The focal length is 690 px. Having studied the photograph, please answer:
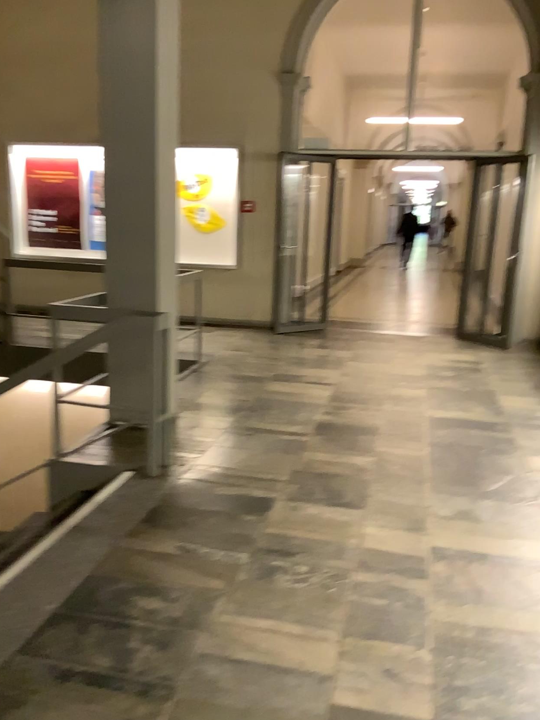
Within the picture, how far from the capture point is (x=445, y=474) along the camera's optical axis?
399cm

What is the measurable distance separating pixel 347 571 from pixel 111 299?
241 centimetres

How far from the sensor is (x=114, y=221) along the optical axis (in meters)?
4.38

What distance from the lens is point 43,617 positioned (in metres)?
2.44

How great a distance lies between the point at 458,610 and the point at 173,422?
2.56 m

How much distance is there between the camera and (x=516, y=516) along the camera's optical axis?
3.46 metres

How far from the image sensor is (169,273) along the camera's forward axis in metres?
4.59

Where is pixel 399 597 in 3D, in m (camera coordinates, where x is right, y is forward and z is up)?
(0.51, 2.68, -0.93)

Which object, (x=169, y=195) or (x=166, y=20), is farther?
(x=169, y=195)

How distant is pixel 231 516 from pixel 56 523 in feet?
3.09

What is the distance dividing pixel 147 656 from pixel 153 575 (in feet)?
1.73

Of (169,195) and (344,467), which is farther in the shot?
(169,195)

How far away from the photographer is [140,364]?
152 inches

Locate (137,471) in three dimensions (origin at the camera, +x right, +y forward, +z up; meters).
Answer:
(-0.73, 3.77, -0.61)

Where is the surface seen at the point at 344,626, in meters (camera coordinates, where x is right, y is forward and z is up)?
(0.27, 2.47, -0.96)

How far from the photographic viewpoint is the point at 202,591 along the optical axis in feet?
8.72

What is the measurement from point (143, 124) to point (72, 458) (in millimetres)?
2098

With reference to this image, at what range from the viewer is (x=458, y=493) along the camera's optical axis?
372 cm

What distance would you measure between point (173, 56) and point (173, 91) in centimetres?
20

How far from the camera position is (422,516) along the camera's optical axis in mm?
3420
